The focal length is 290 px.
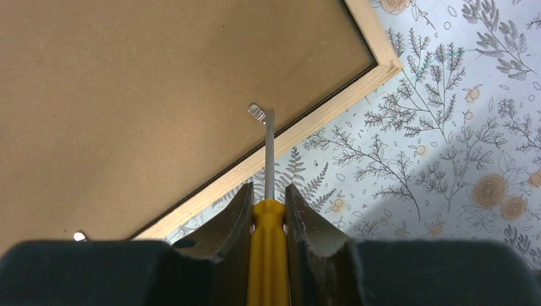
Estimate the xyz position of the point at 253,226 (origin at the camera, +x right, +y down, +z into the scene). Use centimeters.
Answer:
(-0.7, 2.9, 11.3)

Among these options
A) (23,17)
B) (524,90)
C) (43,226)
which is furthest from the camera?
(524,90)

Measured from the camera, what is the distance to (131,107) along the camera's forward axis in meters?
0.222

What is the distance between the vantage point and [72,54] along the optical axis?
20.8 centimetres

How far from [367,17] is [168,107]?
17.1 centimetres

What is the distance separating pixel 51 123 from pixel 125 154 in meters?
0.057

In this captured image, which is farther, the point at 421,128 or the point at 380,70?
the point at 421,128

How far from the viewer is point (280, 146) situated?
242 millimetres

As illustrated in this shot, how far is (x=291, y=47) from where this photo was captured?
225 millimetres

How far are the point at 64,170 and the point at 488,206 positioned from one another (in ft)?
1.333

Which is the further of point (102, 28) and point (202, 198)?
point (202, 198)

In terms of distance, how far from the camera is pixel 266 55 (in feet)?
0.735

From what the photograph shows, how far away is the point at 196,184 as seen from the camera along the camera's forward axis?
247 millimetres

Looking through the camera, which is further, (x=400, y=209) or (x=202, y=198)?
(x=400, y=209)

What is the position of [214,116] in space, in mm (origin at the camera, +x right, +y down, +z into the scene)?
(-45, -29, 231)

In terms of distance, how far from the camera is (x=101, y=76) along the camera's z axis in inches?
8.41

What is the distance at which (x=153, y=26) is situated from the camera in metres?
0.209

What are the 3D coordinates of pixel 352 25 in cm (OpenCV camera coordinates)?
(6.5, -10.1, 22.7)

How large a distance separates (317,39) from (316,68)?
0.022 m

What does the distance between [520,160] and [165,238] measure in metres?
0.359

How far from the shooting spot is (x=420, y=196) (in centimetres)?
28.7

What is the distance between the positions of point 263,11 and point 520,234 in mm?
361

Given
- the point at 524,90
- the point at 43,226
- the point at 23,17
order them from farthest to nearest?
the point at 524,90
the point at 43,226
the point at 23,17
